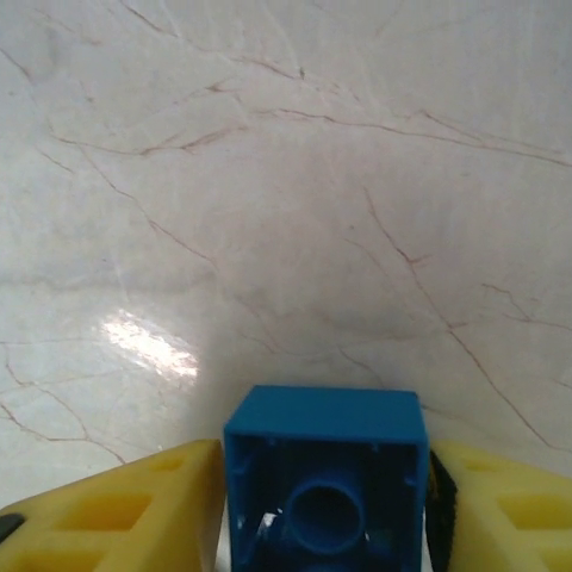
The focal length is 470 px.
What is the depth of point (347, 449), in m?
0.08
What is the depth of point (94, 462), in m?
0.10
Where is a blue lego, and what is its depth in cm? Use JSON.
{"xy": [327, 464], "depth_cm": 8.0}
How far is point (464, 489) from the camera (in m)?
0.07
